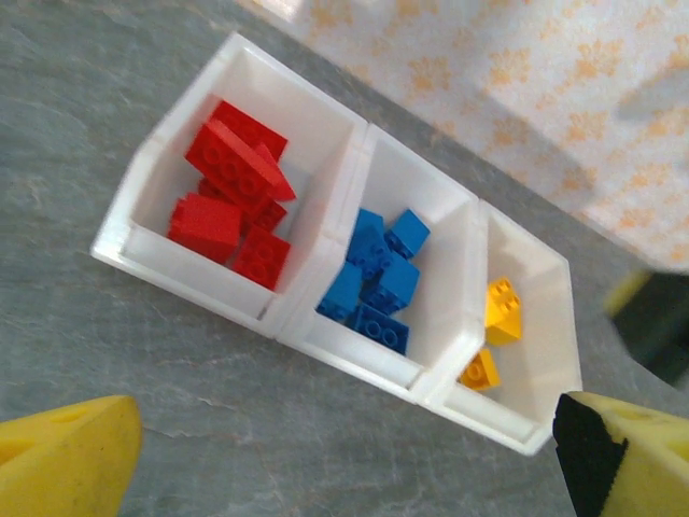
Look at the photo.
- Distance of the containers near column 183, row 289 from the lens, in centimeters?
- That's 25.4 cm.
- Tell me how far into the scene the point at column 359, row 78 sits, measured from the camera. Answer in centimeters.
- It's 53.1 cm away.
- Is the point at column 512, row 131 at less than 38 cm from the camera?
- No.
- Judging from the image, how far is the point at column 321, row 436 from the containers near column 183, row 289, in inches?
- Just about 5.5 in.
